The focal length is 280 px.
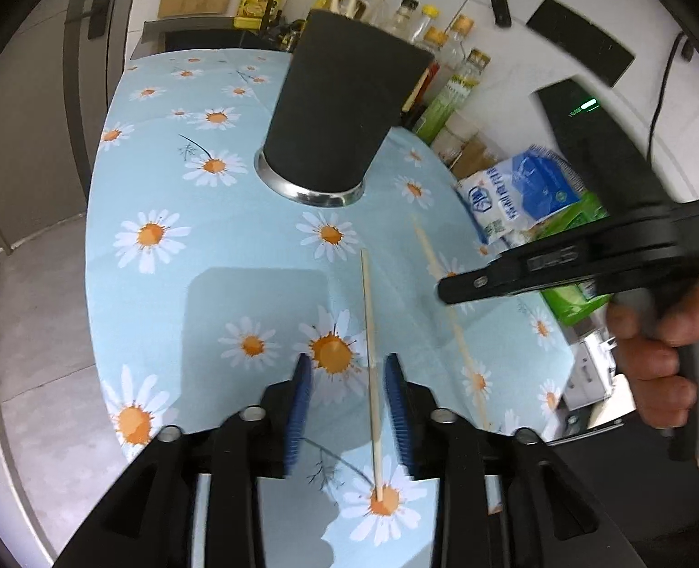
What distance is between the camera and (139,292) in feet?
0.487

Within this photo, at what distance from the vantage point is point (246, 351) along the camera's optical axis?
0.161 metres

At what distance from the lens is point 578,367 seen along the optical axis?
4.303 feet

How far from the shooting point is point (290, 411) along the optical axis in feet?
0.264

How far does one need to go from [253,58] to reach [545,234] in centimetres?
65.5

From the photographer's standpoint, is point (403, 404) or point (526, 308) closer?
point (403, 404)

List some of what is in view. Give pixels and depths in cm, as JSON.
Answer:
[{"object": "daisy-print counter", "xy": [156, 179], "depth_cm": 19.7}, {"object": "tall black utensil holder", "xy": [335, 114], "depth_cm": 18.4}, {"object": "blue-and-white bag", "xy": [517, 192], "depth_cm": 33.4}]

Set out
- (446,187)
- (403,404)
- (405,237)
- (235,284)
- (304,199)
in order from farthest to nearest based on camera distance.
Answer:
1. (446,187)
2. (405,237)
3. (304,199)
4. (235,284)
5. (403,404)

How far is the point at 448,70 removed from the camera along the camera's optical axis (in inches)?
13.76

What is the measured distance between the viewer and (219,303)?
0.170 meters

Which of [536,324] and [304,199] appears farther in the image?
[536,324]

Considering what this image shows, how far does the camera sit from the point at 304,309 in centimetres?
19.2

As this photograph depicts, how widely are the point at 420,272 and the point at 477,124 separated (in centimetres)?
29.2

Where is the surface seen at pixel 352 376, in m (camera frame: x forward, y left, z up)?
(0.179, -0.002, -0.061)

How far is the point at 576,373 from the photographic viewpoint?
1.324m

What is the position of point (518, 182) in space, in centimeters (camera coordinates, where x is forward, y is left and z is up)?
(32.9, -23.9, 14.5)

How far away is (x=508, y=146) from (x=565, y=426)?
1.955 metres

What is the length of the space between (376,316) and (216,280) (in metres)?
0.120
